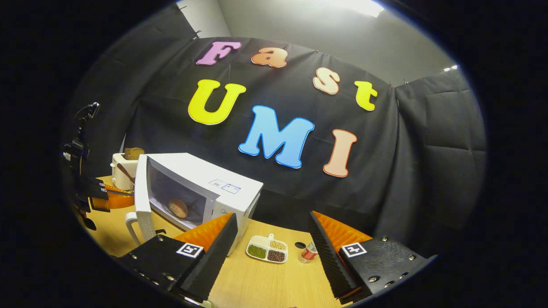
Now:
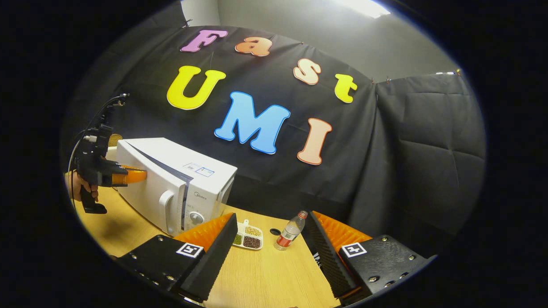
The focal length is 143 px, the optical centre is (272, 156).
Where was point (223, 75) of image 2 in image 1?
[243, 88]
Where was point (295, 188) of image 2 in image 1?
[322, 201]
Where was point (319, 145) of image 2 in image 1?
[345, 157]
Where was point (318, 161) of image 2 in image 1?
[345, 173]
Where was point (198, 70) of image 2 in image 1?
[217, 83]
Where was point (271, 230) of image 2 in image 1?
[296, 244]
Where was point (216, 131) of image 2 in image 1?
[240, 146]
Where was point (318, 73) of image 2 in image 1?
[338, 82]
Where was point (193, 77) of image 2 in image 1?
[213, 91]
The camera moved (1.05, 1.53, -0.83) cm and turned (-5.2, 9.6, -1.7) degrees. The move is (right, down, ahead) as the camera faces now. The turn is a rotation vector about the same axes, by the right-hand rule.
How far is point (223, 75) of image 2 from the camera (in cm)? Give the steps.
In image 1: (243, 88)
Lens distortion: too large to triangulate
Estimated depth ≈ 66.8 cm
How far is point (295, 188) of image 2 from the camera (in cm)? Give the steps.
In image 1: (322, 201)
Lens distortion: too large to triangulate
Estimated depth ≈ 79.1 cm
